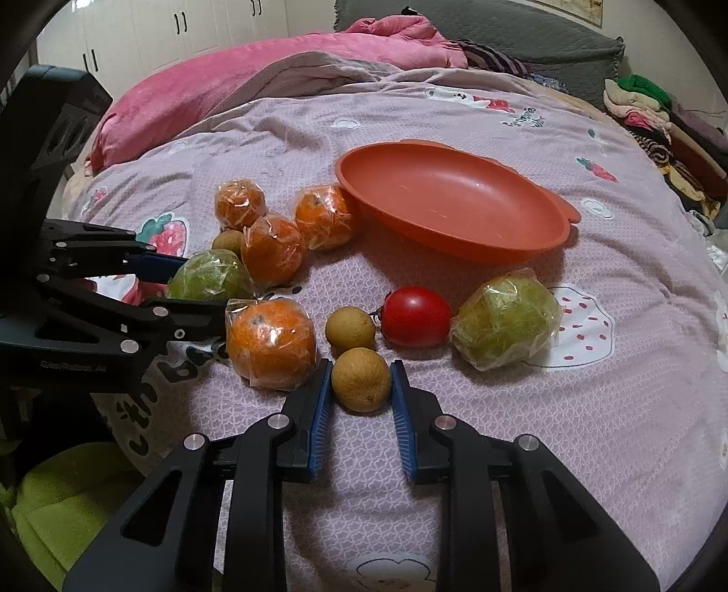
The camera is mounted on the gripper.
- measured depth of the spot at (553, 103) (inches): 19.2
- depth reading for the small brown longan located at (361, 379) (inches): 4.0
- depth to the spot at (165, 359) (inches): 4.8
- far object the spot at (529, 125) vs the wrapped orange located at (271, 342): spot at (529, 125)
- depth of the red tomato located at (416, 315) (inches): 4.8
- true distance the small brown longan located at (361, 379) to the wrapped orange located at (271, 342) (inches): 1.5
- the spot at (234, 446) z-depth (inches): 2.7
